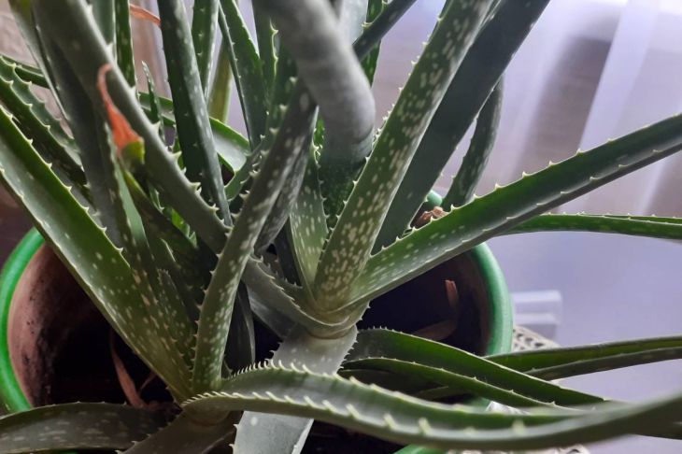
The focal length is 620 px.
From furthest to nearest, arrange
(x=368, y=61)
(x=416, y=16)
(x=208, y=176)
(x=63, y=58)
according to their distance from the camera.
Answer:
1. (x=416, y=16)
2. (x=368, y=61)
3. (x=208, y=176)
4. (x=63, y=58)

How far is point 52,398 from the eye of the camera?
41cm

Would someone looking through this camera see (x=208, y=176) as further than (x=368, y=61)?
No

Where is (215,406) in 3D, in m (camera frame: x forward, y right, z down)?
(0.29, -0.06, 0.08)

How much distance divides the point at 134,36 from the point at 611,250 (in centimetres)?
63

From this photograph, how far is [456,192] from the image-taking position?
1.31 ft

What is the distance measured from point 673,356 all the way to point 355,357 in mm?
174

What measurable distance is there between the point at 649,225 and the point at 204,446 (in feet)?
0.85

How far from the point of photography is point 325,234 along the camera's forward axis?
365 mm

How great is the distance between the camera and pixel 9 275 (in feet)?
1.31

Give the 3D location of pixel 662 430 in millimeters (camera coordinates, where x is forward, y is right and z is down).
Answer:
(259, 135, 85)

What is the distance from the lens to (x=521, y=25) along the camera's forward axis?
0.92 feet

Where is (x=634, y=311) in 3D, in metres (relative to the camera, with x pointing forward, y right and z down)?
(0.80, 0.38, 0.11)

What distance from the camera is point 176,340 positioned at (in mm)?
317

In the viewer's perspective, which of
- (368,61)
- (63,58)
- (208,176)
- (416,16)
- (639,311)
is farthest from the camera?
(639,311)

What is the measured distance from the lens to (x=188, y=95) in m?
0.28

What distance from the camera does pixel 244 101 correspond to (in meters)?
0.37

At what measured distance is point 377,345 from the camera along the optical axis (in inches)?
14.9

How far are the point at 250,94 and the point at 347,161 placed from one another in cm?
8

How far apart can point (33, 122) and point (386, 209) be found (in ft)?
0.62

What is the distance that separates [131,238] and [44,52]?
0.09 meters

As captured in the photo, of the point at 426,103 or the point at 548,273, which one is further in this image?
the point at 548,273
